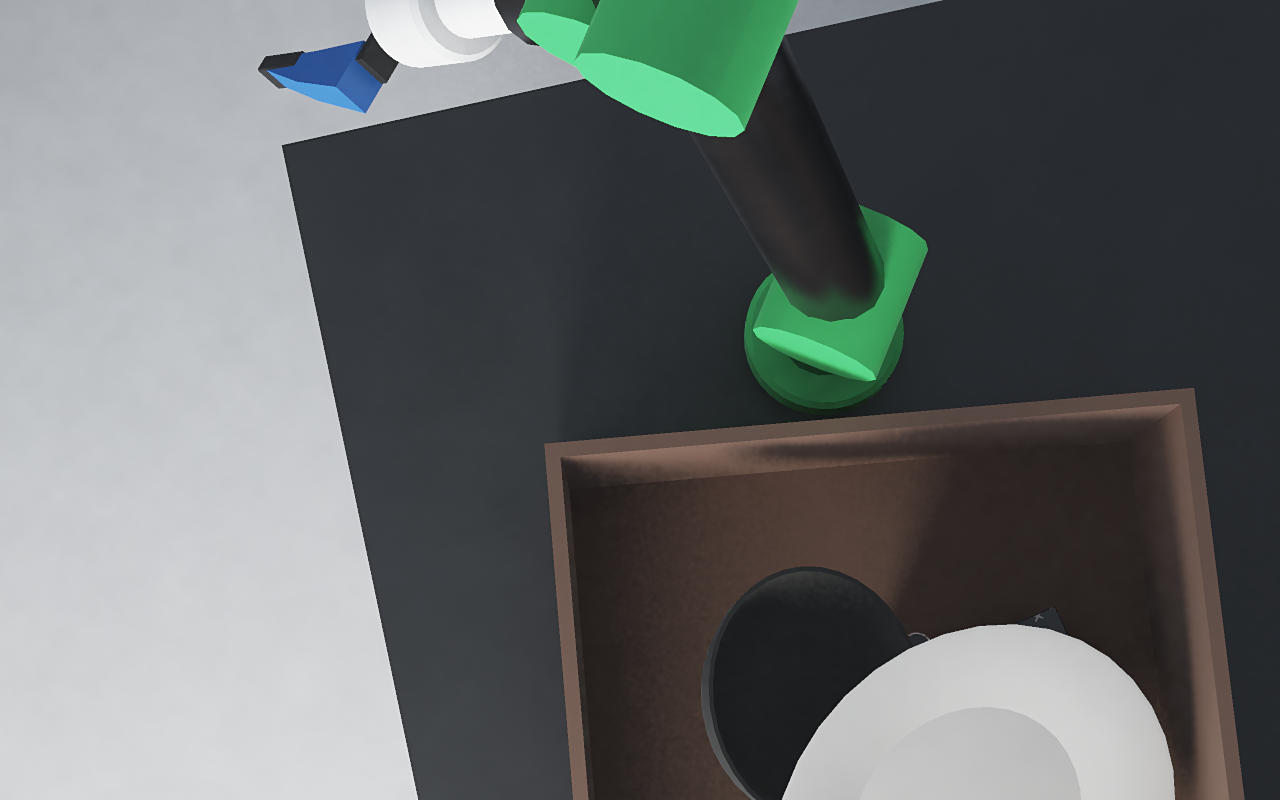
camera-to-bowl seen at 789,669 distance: 5.1 ft.
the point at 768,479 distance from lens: 5.5 ft.
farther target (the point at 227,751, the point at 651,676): The point at 227,751.
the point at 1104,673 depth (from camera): 4.9 ft.
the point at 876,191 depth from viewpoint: 5.6 ft.
